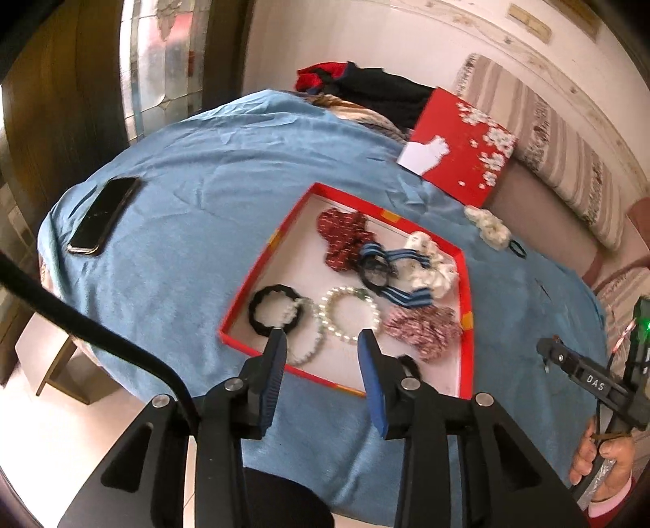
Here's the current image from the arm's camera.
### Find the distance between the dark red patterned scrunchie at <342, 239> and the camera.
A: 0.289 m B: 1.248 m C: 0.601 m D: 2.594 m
A: 0.289 m

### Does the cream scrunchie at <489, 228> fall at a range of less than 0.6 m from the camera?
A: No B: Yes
B: Yes

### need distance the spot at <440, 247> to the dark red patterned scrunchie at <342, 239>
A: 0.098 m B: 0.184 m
B: 0.184 m

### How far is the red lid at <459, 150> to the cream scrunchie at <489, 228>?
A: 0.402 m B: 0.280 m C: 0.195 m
C: 0.195 m

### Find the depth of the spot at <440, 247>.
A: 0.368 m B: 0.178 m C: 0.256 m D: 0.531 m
A: 0.368 m

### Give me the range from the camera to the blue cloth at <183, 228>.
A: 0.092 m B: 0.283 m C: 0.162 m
B: 0.283 m

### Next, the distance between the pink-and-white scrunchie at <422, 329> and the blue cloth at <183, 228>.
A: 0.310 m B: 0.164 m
A: 0.310 m

